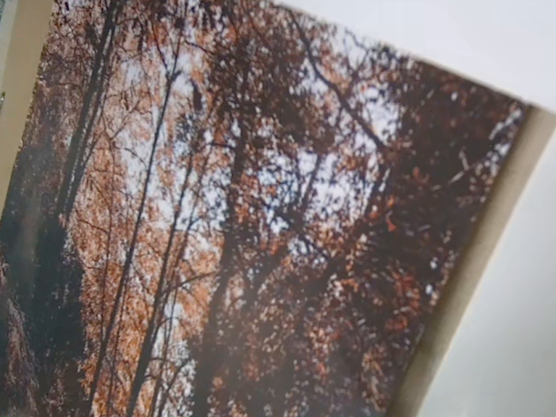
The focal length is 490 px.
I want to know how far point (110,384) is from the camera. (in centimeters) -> 21.4 cm
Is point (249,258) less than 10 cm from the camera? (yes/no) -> no
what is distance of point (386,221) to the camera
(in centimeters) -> 11.8 cm
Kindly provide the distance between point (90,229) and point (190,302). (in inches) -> 3.6 in
